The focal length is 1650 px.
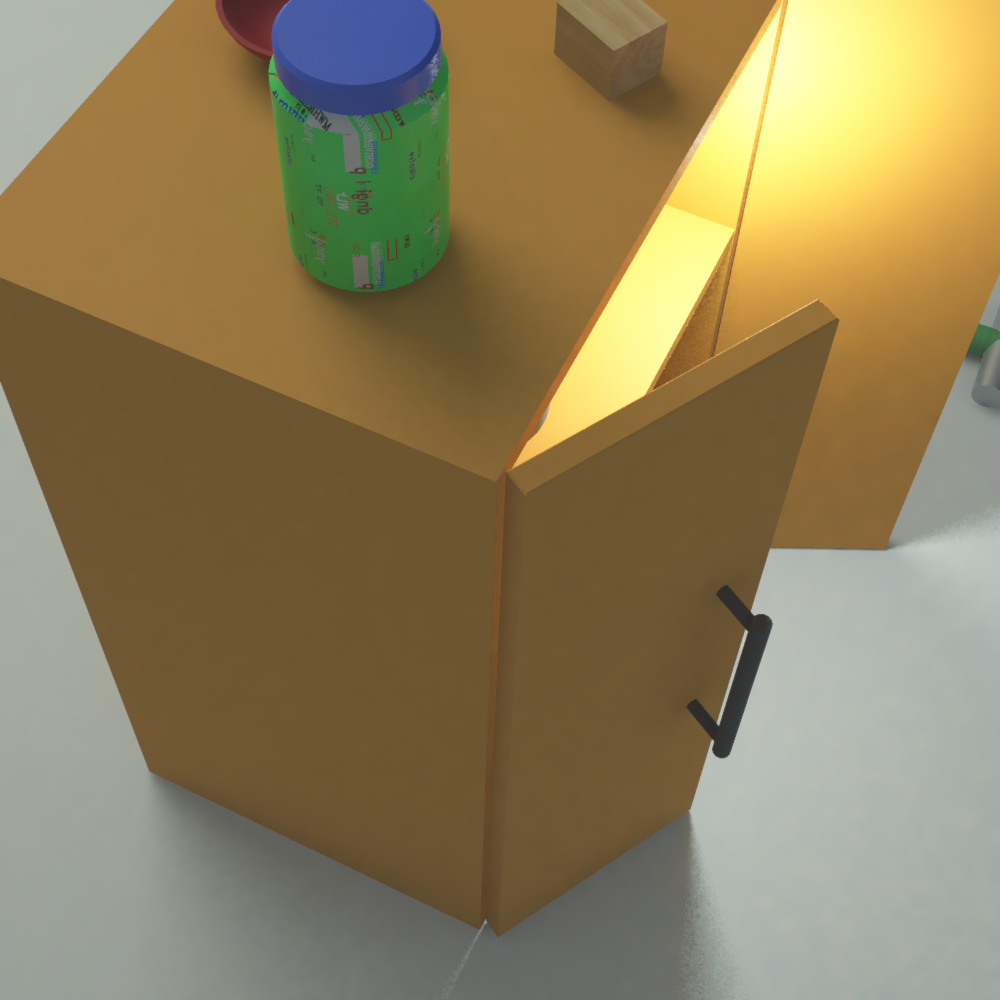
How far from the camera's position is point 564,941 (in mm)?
1089

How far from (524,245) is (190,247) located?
0.144m

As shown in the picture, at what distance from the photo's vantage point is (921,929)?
43.24 inches

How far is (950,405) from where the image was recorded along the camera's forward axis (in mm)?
1338

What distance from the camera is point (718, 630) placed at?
2.940 ft

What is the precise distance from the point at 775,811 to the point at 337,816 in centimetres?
31.1

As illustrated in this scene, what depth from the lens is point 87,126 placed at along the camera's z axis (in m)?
0.746

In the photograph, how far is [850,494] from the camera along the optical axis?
1195mm

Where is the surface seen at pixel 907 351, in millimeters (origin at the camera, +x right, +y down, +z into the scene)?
(261, -95, 1056)

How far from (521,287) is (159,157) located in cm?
17.7

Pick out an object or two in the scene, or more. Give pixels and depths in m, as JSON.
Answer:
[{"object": "block", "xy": [610, 42], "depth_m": 0.740}]

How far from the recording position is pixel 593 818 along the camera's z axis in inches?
40.01

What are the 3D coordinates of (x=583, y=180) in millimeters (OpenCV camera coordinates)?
(37, -142, 735)

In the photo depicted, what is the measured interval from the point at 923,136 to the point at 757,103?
3.87 inches

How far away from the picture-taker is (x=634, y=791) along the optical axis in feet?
3.366

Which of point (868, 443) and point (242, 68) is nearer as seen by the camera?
point (242, 68)

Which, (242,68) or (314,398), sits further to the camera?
(242,68)
